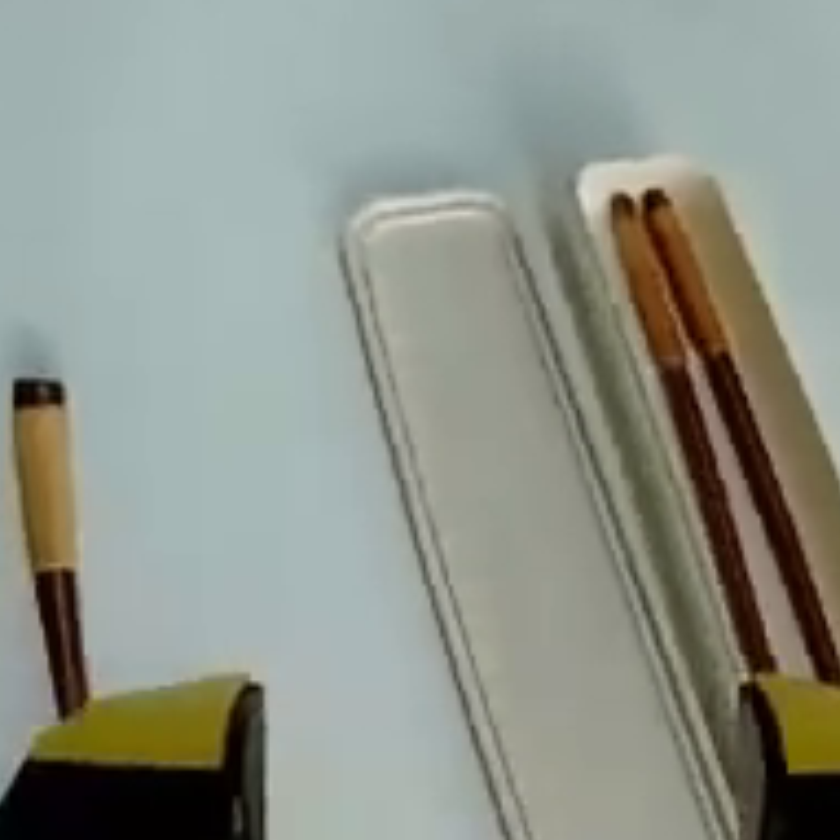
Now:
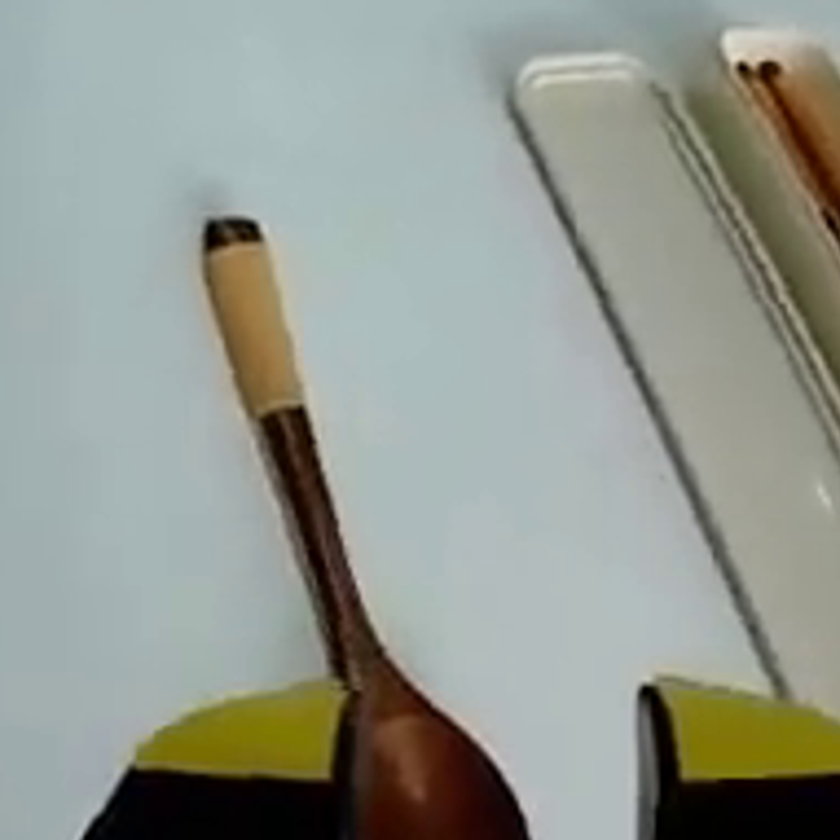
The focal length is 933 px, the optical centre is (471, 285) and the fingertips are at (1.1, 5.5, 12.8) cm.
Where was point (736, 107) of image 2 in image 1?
[583, 252]
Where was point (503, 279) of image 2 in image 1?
[305, 437]
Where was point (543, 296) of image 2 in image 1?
[341, 456]
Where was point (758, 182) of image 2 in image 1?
[600, 332]
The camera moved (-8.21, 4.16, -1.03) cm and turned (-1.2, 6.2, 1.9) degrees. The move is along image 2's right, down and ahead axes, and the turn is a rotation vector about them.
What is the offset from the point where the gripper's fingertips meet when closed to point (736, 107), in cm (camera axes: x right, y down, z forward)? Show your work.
Match in image 1: (583, 252)
Lens distortion: small
With the camera's turn undone = (583, 252) rotated by (1.2, -6.2, -1.9) degrees = (480, 231)
Disparity in x = 480 − 736 = -256 px
Pixels from centre = 480 − 471 = 9 px
Depth = (focal length × move right − pixels from centre × move ahead) / disparity = (933 × (-8.21) − 9 × (-1.03)) / (-256) = (-7659.93 − (-9.27)) / (-256) = -7650.66 / (-256) = 29.9 cm
Right of the camera ≈ 8.8 cm
Down from the camera ≈ -5.9 cm
Offset = (right, down, depth) − fingertips = (8.8, -5.9, 29.9) − (1.1, 5.5, 12.8) = (7.7, -11.4, 17.1) cm
Is that point where the fingertips would close? no
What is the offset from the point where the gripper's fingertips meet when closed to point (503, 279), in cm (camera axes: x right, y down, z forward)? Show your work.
Match in image 1: (305, 437)
Lens distortion: small
With the camera's turn undone = (305, 437) rotated by (1.2, -6.2, -1.9) degrees = (204, 428)
Disparity in x = 204 − 503 = -299 px
Pixels from centre = 204 − 471 = -267 px
Depth = (focal length × move right − pixels from centre × move ahead) / disparity = (933 × (-8.21) − (-267) × (-1.03)) / (-299) = (-7659.93 − 275.01) / (-299) = -7934.94 / (-299) = 26.5 cm
Right of the camera = (x − centre x) × depth / focal length = (503 − 471) × 26.5 / 933 = 0.9 cm
Down from the camera = (y − centre y) × depth / focal length = (279 − 285) × 26.5 / 933 = -0.2 cm
Offset = (right, down, depth) − fingertips = (0.9, -0.2, 26.5) − (1.1, 5.5, 12.8) = (-0.2, -5.7, 13.7) cm
Is that point where the fingertips would close? no
